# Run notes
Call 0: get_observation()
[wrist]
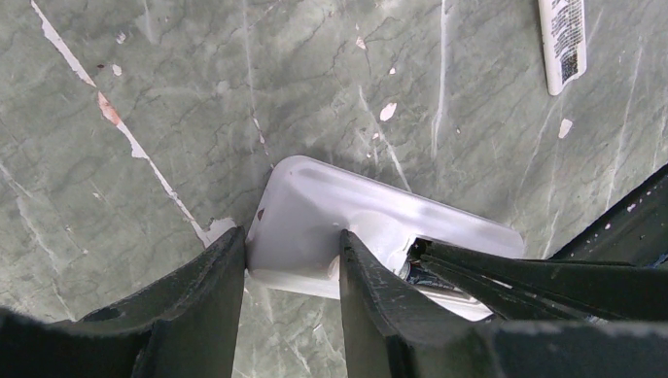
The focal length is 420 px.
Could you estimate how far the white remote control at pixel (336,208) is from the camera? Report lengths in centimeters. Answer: 14.6 centimeters
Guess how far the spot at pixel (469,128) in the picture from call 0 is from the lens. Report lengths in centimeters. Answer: 18.7 centimeters
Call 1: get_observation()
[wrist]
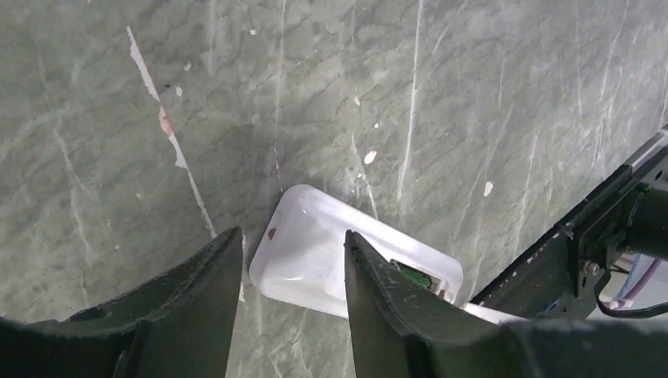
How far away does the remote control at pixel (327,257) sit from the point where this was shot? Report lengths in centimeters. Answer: 17.5 centimeters
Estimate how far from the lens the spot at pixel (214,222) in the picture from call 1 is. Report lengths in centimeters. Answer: 16.3 centimeters
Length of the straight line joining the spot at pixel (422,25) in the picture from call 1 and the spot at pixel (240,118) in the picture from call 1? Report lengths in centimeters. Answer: 10.7 centimeters
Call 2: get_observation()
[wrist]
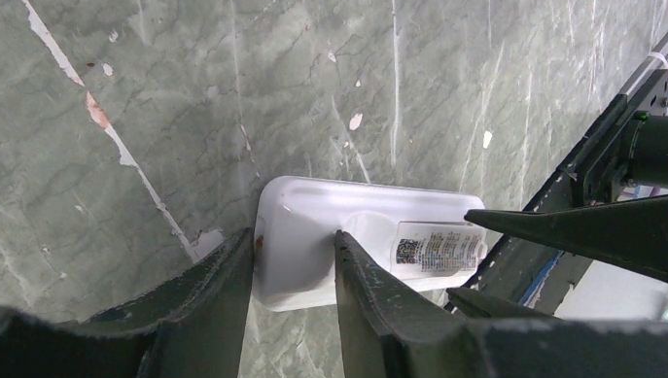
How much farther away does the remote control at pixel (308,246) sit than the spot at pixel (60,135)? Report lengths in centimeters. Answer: 4.4 centimeters
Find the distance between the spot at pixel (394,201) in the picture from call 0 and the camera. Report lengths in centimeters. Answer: 15.8 centimeters
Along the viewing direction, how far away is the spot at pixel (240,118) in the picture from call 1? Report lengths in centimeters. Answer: 16.1 centimeters
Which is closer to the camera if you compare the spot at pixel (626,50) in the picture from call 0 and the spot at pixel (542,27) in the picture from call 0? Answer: The spot at pixel (542,27) in the picture from call 0
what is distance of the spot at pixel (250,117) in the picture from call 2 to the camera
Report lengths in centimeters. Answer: 14.3 centimeters
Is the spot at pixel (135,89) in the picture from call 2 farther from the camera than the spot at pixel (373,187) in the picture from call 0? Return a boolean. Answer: False
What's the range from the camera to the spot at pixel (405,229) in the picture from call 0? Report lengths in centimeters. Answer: 16.1 centimeters
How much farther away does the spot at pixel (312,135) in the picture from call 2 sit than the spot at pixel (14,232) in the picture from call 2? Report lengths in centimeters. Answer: 5.9 centimeters
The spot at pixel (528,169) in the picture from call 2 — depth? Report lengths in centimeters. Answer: 29.0 centimeters
